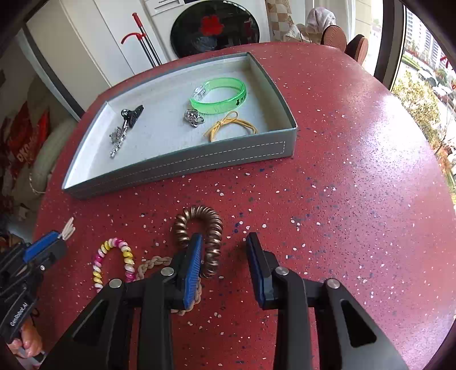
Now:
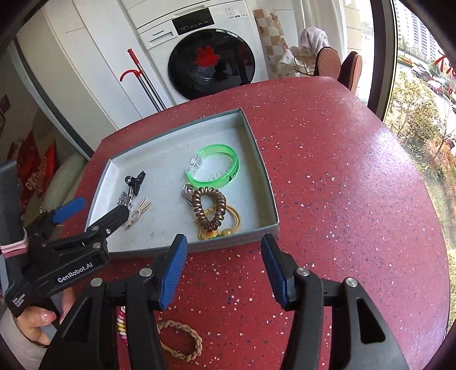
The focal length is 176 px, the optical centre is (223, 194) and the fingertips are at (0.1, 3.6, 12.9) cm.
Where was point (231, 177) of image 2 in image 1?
[239, 101]
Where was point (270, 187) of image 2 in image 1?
[283, 99]
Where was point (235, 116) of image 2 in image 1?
[242, 59]
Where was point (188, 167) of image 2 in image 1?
[192, 94]
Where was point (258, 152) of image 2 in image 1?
[268, 77]
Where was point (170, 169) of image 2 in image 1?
[170, 102]
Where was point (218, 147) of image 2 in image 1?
[225, 80]
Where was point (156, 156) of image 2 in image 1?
[156, 95]
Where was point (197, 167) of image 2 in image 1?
[201, 97]
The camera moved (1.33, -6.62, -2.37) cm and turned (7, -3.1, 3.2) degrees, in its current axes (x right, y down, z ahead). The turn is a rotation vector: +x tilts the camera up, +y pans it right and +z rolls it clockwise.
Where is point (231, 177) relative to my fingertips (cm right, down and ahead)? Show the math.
In image 1: (239, 101)
Lens distortion: too large to triangulate
Depth ≈ 22.2 cm
Right of the camera = (x - centre x) * depth / focal length = (231 - 223) * 22.2 / 176 = 1.0 cm
Down from the camera = (y - centre y) * depth / focal length = (177 - 194) * 22.2 / 176 = -2.1 cm
From the fingertips = (right, down, depth) - fingertips = (1.0, -2.1, 22.2) - (0.1, 3.6, 12.9) = (0.9, -5.7, 9.3) cm
Between the fingers? no
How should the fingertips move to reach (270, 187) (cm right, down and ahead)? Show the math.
In image 1: (283, 99)
Lens distortion: too large to triangulate
Depth ≈ 17.0 cm
Right of the camera = (x - centre x) * depth / focal length = (270 - 223) * 17.0 / 176 = 4.5 cm
Down from the camera = (y - centre y) * depth / focal length = (187 - 194) * 17.0 / 176 = -0.7 cm
From the fingertips = (right, down, depth) - fingertips = (4.5, -0.7, 17.0) - (0.1, 3.6, 12.9) = (4.4, -4.3, 4.1) cm
Between the fingers? no
